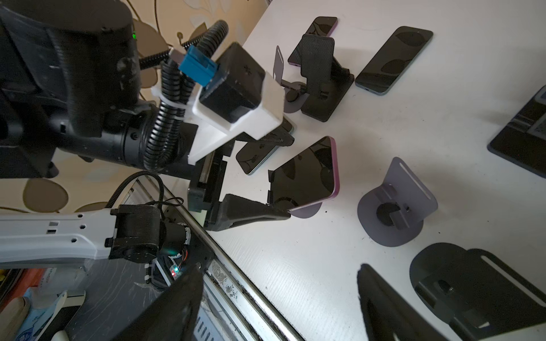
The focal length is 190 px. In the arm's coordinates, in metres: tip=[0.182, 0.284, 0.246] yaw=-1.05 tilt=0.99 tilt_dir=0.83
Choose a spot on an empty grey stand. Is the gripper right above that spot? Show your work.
Empty grey stand: pixel (399, 203)
Going straight down, the gripper lands at: (345, 271)
Offset right in the image ≈ 0.083 m
Offset up in the image ≈ 0.074 m
Image right, in the arm's axes = (cos(yaw), sin(yaw)) = (cos(-1.05), sin(-1.05)) = (0.498, -0.867)
Image up, in the arm's axes = (-sin(yaw), cos(yaw)) = (0.867, 0.498)
Move = offset right · image right + offset up · image up = 0.083 · (0.498, -0.867) + 0.074 · (0.867, 0.498) = (0.105, -0.035) m
New position = tip + move = (0.182, 0.284) + (0.105, -0.035) = (0.287, 0.249) m
Distance to move = √(0.105² + (-0.035)²) = 0.111 m
Lined up (within 0.02 m)? 0.111 ≥ 0.02, so no
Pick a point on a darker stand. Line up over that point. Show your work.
Darker stand: pixel (473, 283)
Going straight down, the gripper lands at: (345, 271)
Offset right in the image ≈ 0.121 m
Offset up in the image ≈ -0.008 m
Image right, in the arm's axes = (cos(yaw), sin(yaw)) = (cos(-1.05), sin(-1.05)) = (0.498, -0.867)
Image up, in the arm's axes = (-sin(yaw), cos(yaw)) = (0.867, 0.498)
Move = offset right · image right + offset up · image up = 0.121 · (0.498, -0.867) + (-0.008) · (0.867, 0.498) = (0.053, -0.109) m
New position = tip + move = (0.182, 0.284) + (0.053, -0.109) = (0.235, 0.175) m
Distance to move = √(0.053² + (-0.109)²) = 0.121 m
Lined up before the move (within 0.02 m)? 0.121 ≥ 0.02, so no
